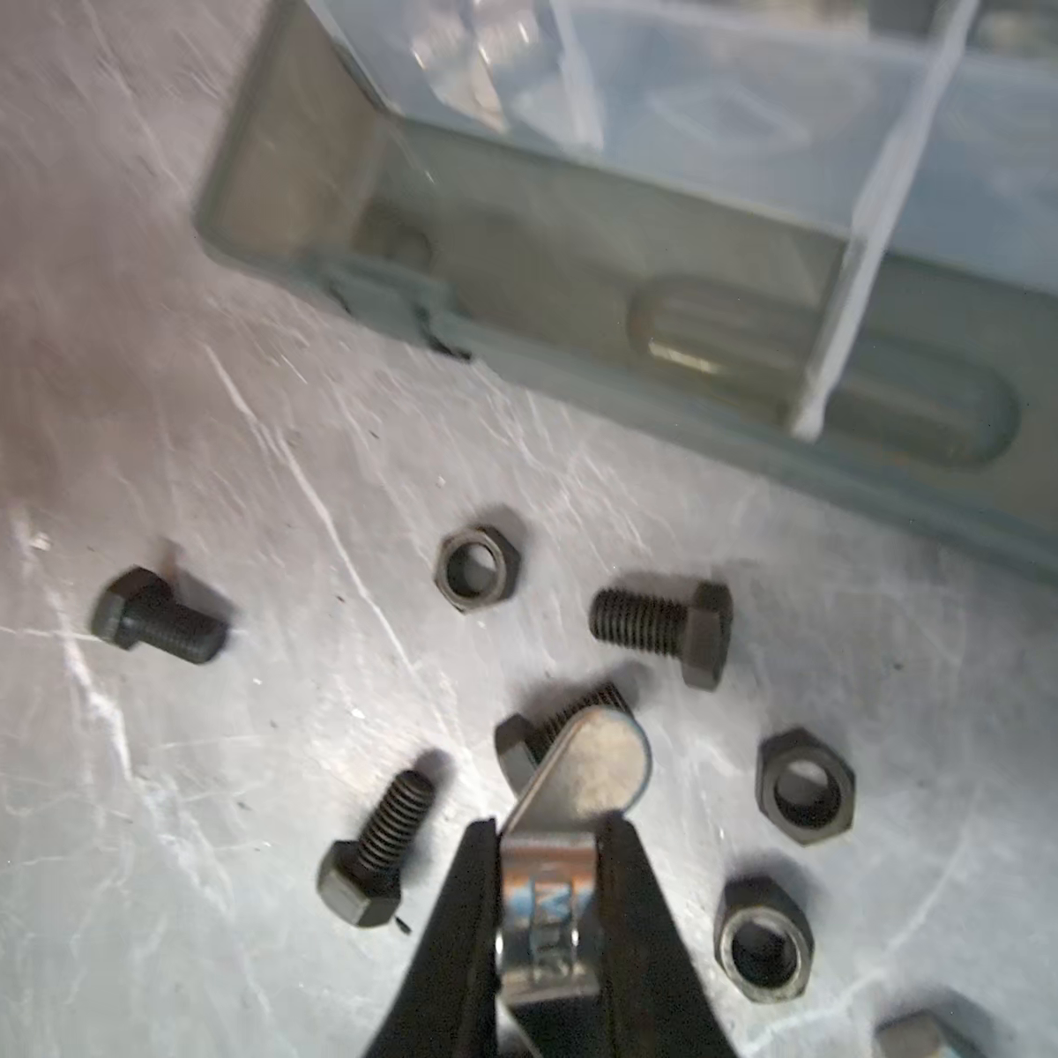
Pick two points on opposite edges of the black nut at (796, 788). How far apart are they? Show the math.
Real size ≈ 2.2 cm
Edges: (758, 803), (850, 768)
Apparent size = √((850 − 758)² + (803 − 768)²) = 98 px
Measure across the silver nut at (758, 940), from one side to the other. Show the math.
Real size ≈ 2.2 cm
Edges: (714, 940), (812, 940)
Apparent size = 812 − 714 = 98 px
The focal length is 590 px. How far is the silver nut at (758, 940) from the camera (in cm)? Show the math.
Depth = focal length × real size / apparent size = 590 × 2.2 / 98 = 13.2 cm
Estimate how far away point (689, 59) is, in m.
0.118
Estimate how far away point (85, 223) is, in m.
0.216
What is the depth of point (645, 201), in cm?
16.6
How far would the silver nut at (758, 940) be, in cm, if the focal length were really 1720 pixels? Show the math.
Depth = focal length × real size / apparent size = 1720 × 2.2 / 98 = 38.6 cm
